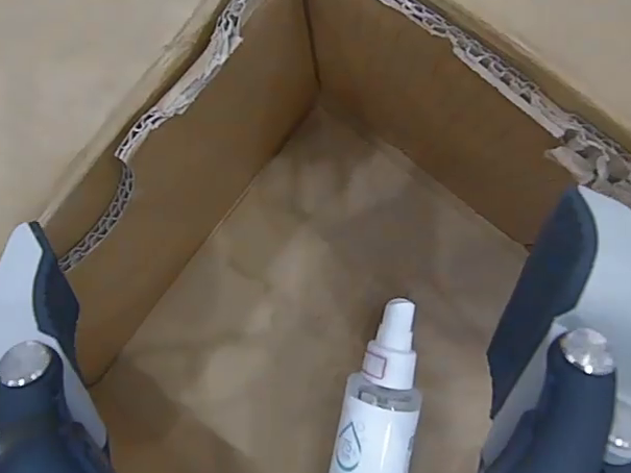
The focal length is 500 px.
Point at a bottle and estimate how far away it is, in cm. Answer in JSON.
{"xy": [381, 402], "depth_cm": 24.4}
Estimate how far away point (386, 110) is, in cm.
23.9
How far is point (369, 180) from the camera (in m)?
0.287
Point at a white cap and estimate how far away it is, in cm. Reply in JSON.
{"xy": [390, 356], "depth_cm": 25.1}
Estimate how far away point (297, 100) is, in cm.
25.9
